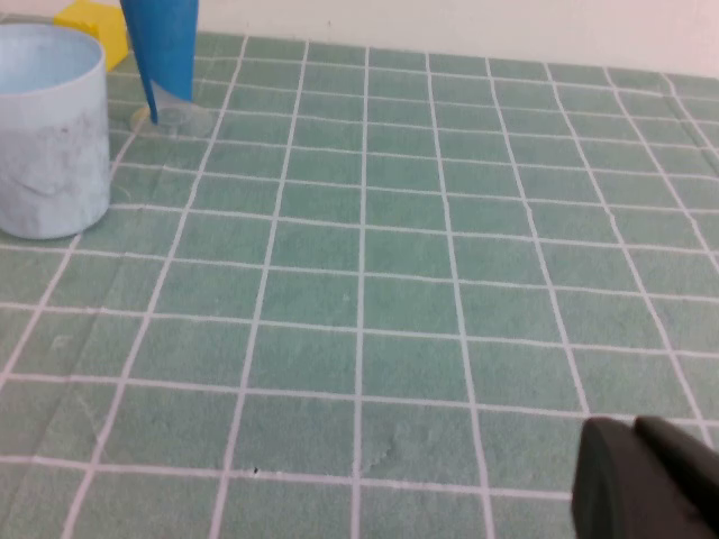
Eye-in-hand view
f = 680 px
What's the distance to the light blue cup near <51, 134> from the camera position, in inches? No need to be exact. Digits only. 12
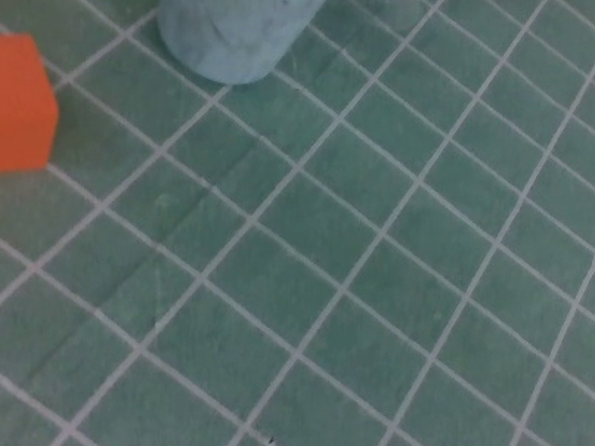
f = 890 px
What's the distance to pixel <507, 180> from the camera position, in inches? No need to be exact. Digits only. 18
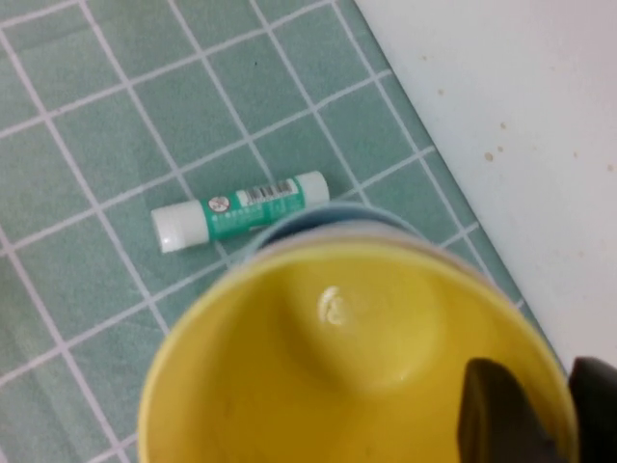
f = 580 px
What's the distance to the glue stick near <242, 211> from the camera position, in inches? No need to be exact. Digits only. 11
